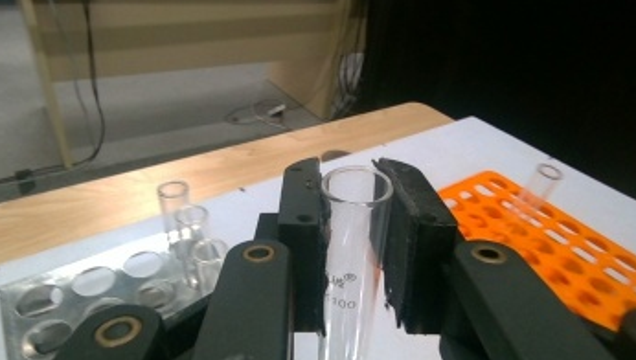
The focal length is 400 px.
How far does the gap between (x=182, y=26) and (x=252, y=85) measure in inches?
34.62

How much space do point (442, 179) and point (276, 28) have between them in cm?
138.6

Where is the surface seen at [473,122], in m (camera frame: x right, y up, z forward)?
(0.228, 0.085, 0.591)

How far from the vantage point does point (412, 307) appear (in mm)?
83

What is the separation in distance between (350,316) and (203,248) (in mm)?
95

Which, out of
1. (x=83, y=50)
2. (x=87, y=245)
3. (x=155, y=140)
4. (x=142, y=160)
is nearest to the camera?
(x=87, y=245)

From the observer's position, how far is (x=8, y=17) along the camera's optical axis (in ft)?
9.078

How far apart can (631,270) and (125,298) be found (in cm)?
34.1

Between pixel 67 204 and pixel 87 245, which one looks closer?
pixel 87 245

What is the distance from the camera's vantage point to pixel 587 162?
104.2cm

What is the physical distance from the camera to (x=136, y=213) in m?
0.368

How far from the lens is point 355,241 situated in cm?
9.0

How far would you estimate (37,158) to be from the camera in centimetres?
148.9

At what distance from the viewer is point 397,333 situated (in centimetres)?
28.1

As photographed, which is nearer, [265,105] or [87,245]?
[87,245]

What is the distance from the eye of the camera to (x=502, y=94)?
1209 millimetres

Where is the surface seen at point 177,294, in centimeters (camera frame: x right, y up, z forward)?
(-6.9, -5.6, 19.1)
